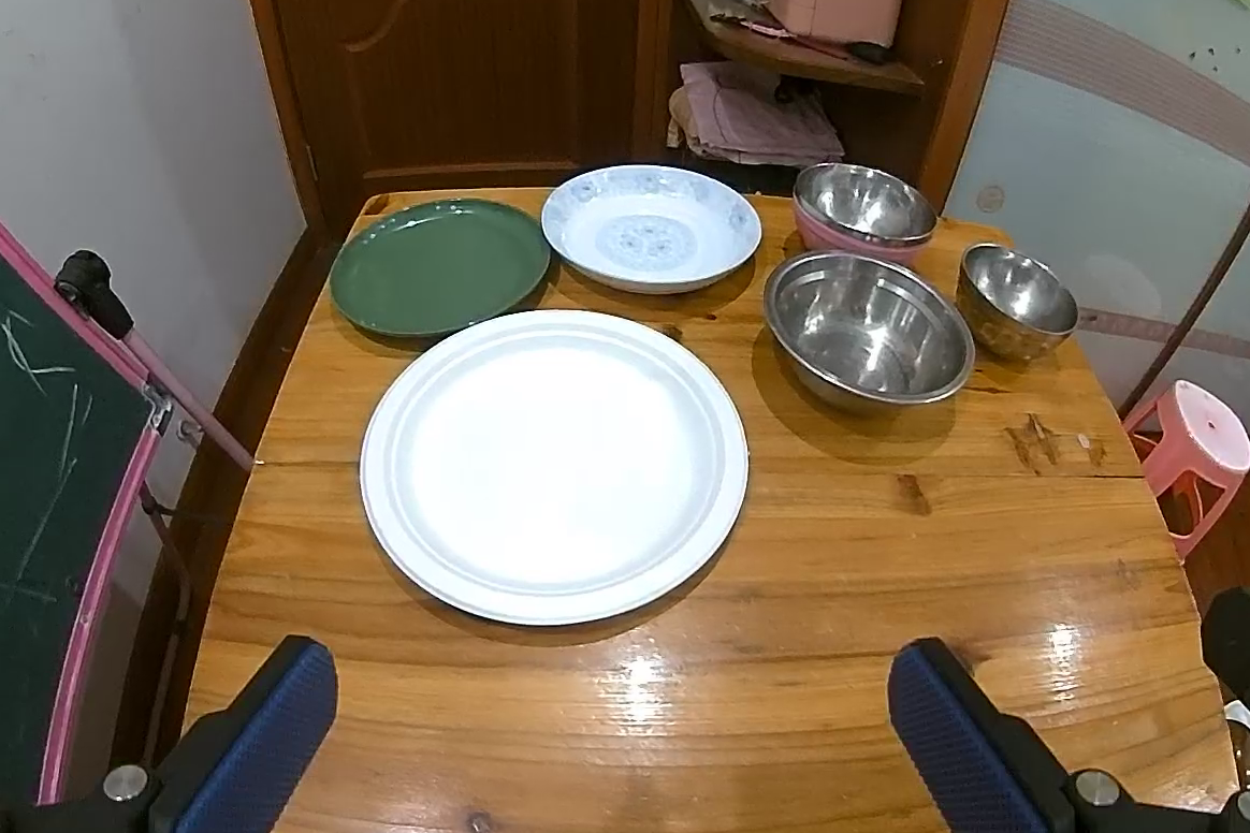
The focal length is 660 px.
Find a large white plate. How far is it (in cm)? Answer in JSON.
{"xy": [553, 464], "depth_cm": 39.3}
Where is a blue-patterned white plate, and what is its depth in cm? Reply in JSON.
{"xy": [652, 243], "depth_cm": 51.8}
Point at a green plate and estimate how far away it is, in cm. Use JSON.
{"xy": [438, 264], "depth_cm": 49.9}
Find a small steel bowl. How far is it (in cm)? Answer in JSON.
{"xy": [1016, 300], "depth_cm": 45.6}
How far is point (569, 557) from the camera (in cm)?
35.4
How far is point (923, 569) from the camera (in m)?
0.352
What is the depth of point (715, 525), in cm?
35.2
